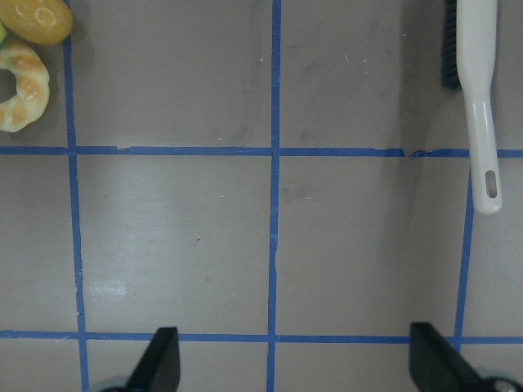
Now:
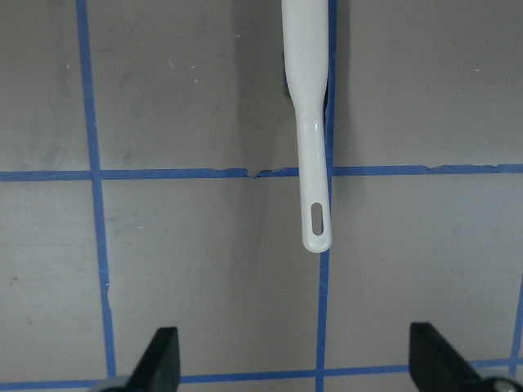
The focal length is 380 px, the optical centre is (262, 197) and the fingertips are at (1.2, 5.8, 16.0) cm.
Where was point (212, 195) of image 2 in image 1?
[372, 171]
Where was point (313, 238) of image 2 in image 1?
[487, 201]
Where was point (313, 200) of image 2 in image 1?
[487, 168]
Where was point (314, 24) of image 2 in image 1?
[485, 24]
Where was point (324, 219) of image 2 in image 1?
[496, 184]
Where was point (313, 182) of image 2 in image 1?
[486, 153]
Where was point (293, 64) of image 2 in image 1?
[466, 56]
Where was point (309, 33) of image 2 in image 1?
[481, 32]
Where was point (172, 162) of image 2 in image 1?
[340, 142]
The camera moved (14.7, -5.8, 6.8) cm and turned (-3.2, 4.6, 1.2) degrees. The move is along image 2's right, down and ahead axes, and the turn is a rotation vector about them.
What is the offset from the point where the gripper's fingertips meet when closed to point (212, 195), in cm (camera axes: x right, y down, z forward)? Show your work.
Same point in image 1: (372, 171)
Lens distortion: small
Without the rotation = (372, 171) rotated by (3.2, -4.6, -1.2) degrees = (339, 148)
Disparity in x = 339 - 212 = 127 px
Pixels from centre = 339 - 262 = 77 px
Depth = (focal length * move right - pixels from centre * move ahead) / disparity = (380 * 14.7 - 77 * 6.8) / 127 = (5586 - 523.6) / 127 = 5062.4 / 127 = 39.9 cm
Right of the camera = (x - centre x) * depth / focal length = (212 - 262) * 39.9 / 380 = -5.2 cm
Down from the camera = (y - centre y) * depth / focal length = (195 - 197) * 39.9 / 380 = -0.2 cm
From the fingertips = (right, down, depth) - fingertips = (-5.2, -0.2, 39.9) - (1.2, 5.8, 16.0) = (-6.4, -6.0, 23.9) cm
If I closed now, would that point be between the fingertips? no
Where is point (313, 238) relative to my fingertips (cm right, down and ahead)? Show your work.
Same point in image 1: (487, 201)
Lens distortion: small
Without the rotation = (487, 201) rotated by (3.2, -4.6, -1.2) degrees = (448, 176)
Disparity in x = 448 - 313 = 135 px
Pixels from centre = 448 - 262 = 186 px
Depth = (focal length * move right - pixels from centre * move ahead) / disparity = (380 * 14.7 - 186 * 6.8) / 135 = (5586 - 1264.8) / 135 = 4321.2 / 135 = 32.0 cm
Right of the camera = (x - centre x) * depth / focal length = (313 - 262) * 32.0 / 380 = 4.3 cm
Down from the camera = (y - centre y) * depth / focal length = (238 - 197) * 32.0 / 380 = 3.5 cm
From the fingertips = (right, down, depth) - fingertips = (4.3, 3.5, 32.0) - (1.2, 5.8, 16.0) = (3.1, -2.3, 16.0) cm
If I closed now, would that point be between the fingertips? no
